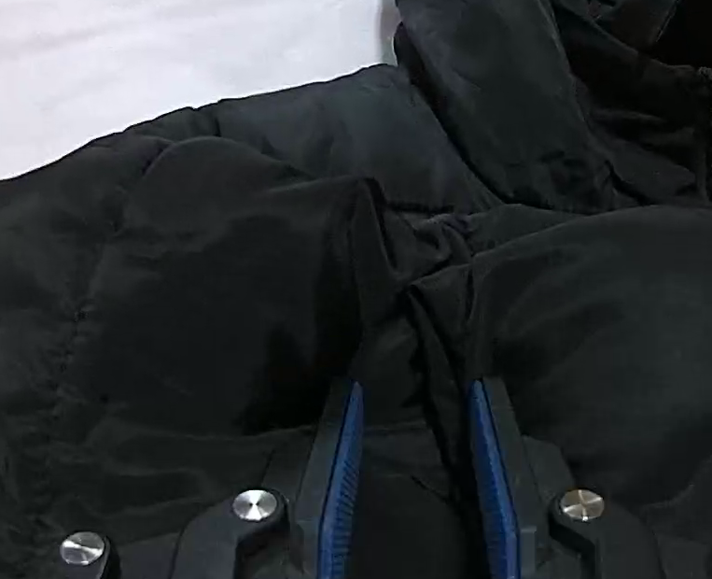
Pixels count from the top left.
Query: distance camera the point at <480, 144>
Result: Around 6.2in
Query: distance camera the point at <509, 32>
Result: Around 6.4in
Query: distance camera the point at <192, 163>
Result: Around 4.6in
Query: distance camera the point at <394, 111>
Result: Around 6.5in
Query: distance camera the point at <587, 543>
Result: Around 2.6in
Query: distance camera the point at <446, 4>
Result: Around 6.9in
